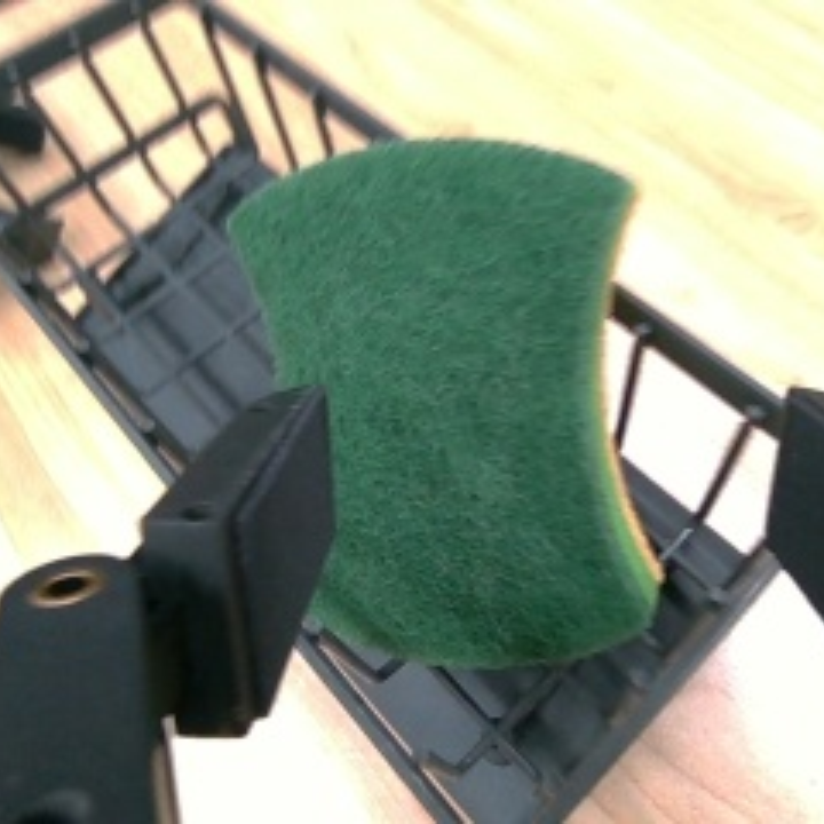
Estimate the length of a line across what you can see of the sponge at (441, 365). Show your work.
Actual size ≈ 10.1 cm
Opposite edges: (426, 143), (463, 667)
Apparent size = √((463 − 426)² + (667 − 143)²) = 525 px
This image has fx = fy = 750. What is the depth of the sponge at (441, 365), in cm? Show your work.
Distance = focal length × actual size / apparent size = 750 × 10.1 / 525 = 14.4 cm
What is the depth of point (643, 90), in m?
0.332
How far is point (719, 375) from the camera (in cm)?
14.1
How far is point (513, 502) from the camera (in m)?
0.137
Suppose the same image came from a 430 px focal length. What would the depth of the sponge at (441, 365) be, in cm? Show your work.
Distance = focal length × actual size / apparent size = 430 × 10.1 / 525 = 8.3 cm
